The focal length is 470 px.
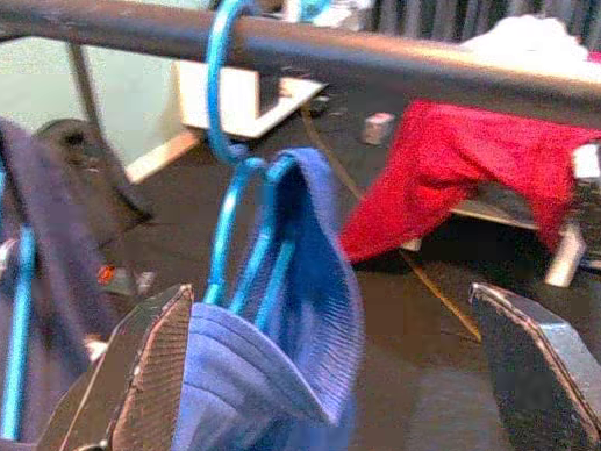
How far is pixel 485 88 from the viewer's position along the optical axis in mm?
156

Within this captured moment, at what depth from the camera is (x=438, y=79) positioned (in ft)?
0.518

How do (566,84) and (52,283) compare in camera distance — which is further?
(52,283)

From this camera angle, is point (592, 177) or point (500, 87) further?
point (592, 177)

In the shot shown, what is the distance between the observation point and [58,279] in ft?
0.926

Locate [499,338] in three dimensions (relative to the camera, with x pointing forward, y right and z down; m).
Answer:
(0.096, 0.041, 0.023)

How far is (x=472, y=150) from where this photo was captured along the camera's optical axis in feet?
3.743

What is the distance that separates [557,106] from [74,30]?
18.7 cm

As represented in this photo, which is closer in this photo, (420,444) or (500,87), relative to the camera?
(500,87)

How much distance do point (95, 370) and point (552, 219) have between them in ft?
3.889

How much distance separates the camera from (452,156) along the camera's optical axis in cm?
115.7

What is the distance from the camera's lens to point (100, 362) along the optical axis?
7.8 cm

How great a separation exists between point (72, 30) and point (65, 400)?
0.570 feet

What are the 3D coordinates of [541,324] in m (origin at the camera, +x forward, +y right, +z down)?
(0.086, 0.044, 0.018)

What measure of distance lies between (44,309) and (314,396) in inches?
7.63

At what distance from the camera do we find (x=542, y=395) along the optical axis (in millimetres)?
81

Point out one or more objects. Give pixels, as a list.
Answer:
- blue hanger (215, 115)
- black rail (385, 66)

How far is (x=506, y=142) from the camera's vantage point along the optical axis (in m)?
1.146
